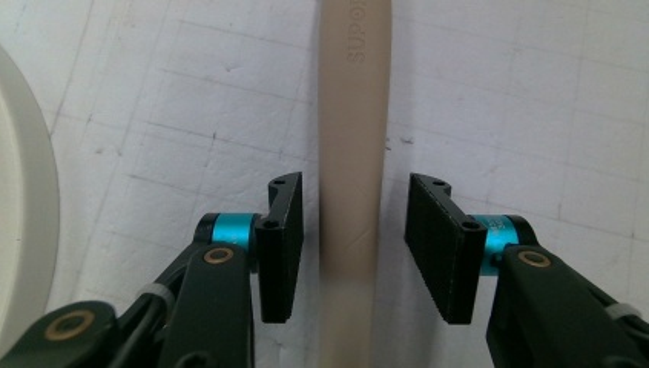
From point (375, 230) to the wooden handle near (352, 154) it is 2.1 centimetres.
The distance from the camera to point (198, 197) is 11.2 centimetres.
Looking through the camera, the wooden handle near (352, 154) is about 8.6 centimetres away.
Depth comparison of point (375, 230) and point (557, 183): the farther is point (557, 183).
distance from point (306, 144) to point (148, 189) is roughly 5.5 centimetres
